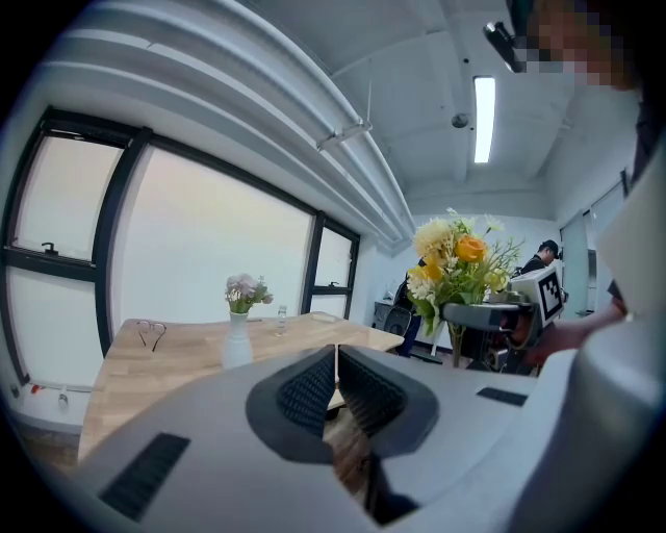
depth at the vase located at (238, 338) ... 38 centimetres
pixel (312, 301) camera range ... 174 centimetres
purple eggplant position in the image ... not visible
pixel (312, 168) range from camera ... 117 centimetres
